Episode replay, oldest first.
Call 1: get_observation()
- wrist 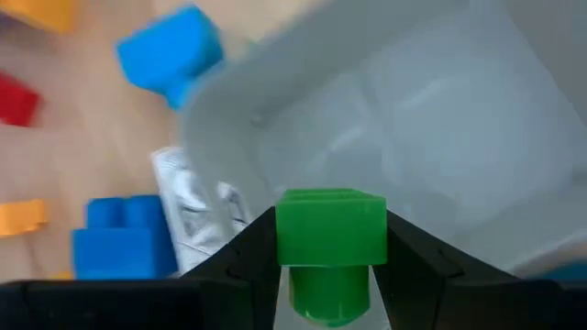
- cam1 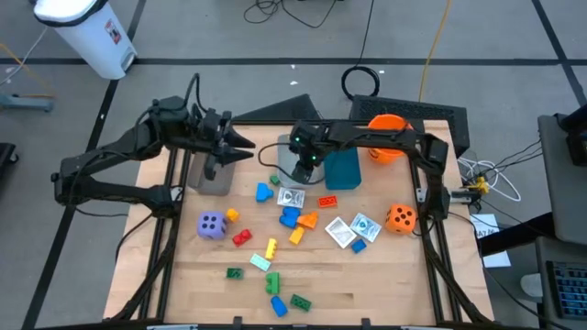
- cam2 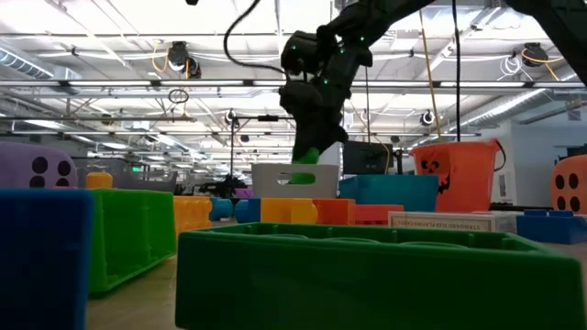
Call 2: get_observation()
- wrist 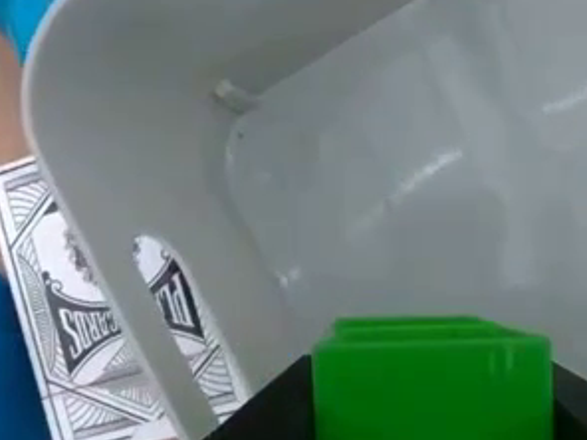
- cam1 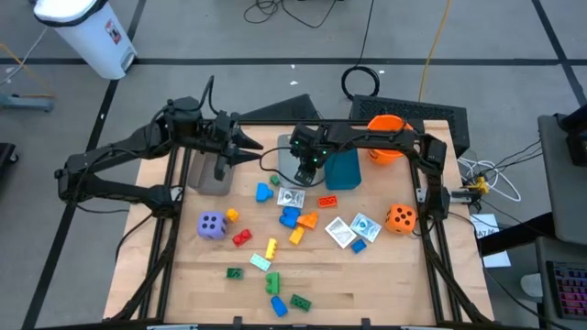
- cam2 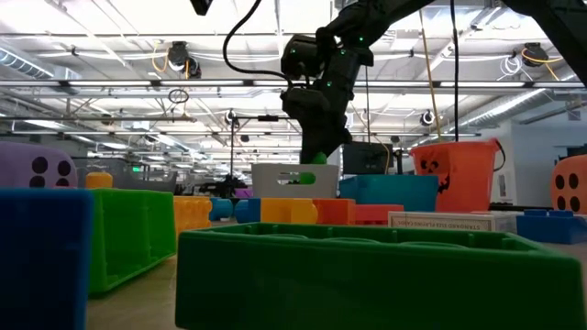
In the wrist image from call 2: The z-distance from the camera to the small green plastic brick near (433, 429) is 82 mm.
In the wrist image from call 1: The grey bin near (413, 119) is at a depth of 185 mm.
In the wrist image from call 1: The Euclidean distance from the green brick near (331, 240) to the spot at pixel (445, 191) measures 126 mm.
